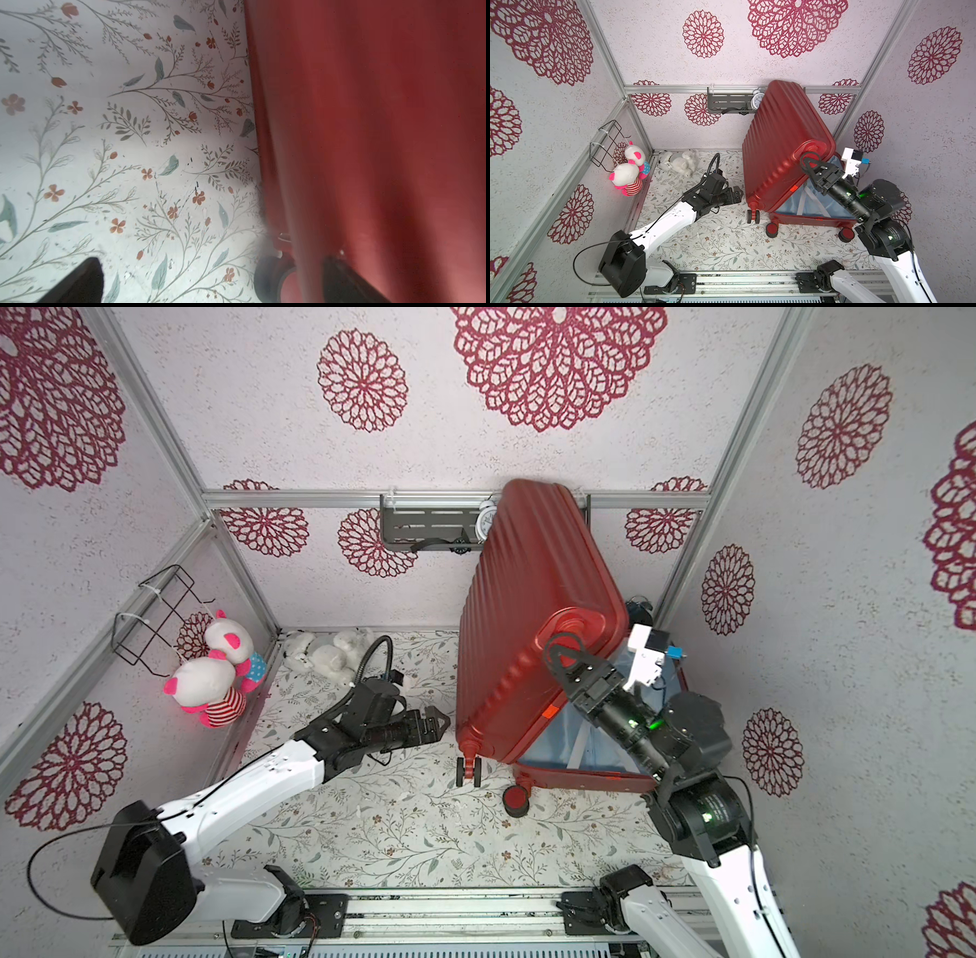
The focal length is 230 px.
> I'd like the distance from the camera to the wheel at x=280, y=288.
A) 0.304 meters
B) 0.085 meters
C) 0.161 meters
A
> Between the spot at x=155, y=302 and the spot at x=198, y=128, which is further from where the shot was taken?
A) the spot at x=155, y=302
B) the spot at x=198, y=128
B
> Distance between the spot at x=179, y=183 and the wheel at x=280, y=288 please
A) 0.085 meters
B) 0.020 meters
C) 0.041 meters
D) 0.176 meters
D
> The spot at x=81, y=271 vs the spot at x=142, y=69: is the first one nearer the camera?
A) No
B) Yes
B
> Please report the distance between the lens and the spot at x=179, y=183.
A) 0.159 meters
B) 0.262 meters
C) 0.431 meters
B
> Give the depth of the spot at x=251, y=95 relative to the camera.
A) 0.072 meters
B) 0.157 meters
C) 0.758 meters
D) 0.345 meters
D
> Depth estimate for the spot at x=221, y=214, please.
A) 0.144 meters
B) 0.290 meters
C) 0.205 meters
B
